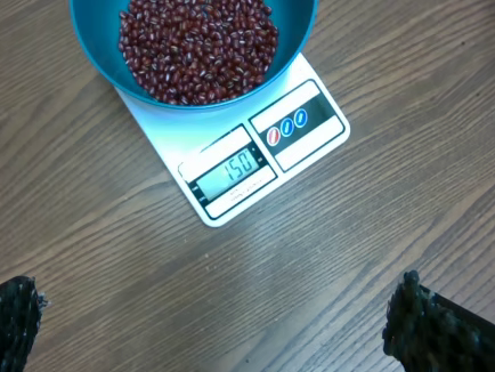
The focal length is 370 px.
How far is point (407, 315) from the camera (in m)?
0.092
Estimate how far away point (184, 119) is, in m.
0.314
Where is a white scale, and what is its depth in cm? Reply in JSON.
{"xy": [235, 148], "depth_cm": 31.5}
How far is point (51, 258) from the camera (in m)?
0.323
